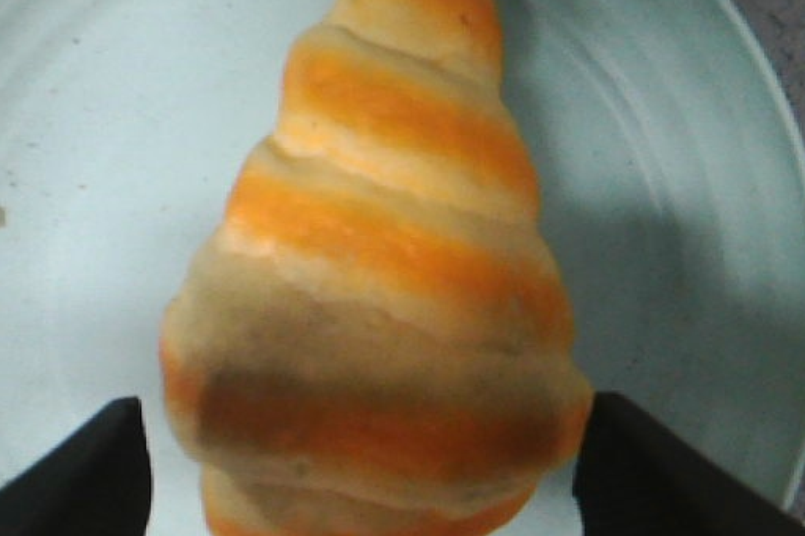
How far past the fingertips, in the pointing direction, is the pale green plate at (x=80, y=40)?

6.4 cm

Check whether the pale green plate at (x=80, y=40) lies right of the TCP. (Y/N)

N

